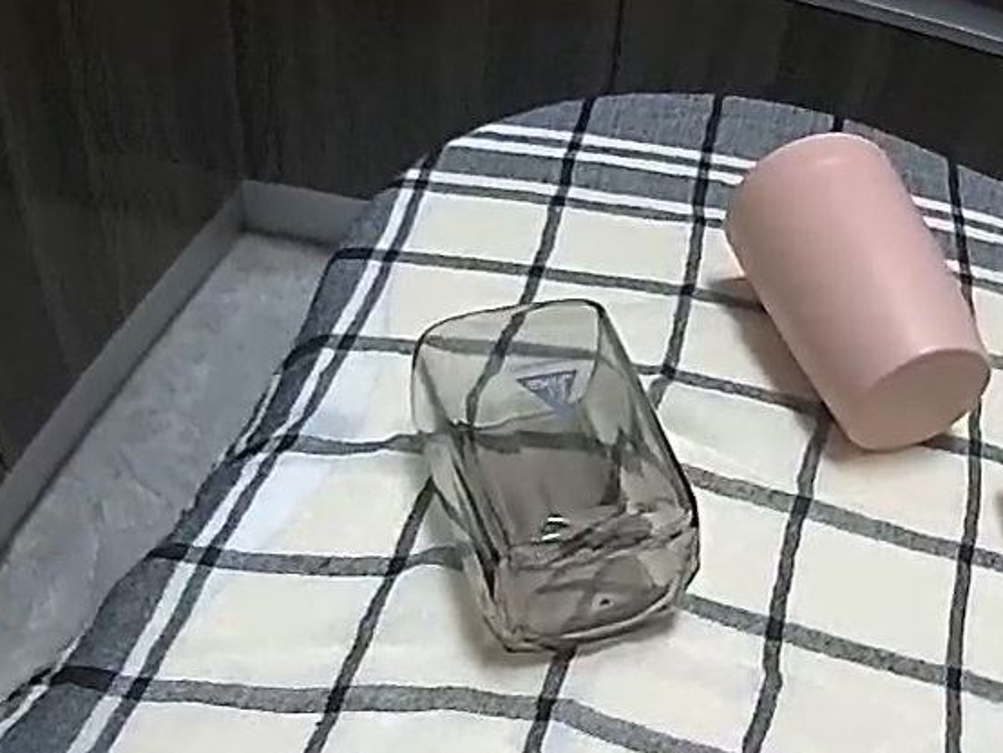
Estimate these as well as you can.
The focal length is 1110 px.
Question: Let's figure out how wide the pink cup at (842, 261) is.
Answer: roughly 0.066 meters

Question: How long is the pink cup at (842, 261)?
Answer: roughly 0.122 meters

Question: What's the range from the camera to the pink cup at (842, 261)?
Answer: roughly 0.388 meters

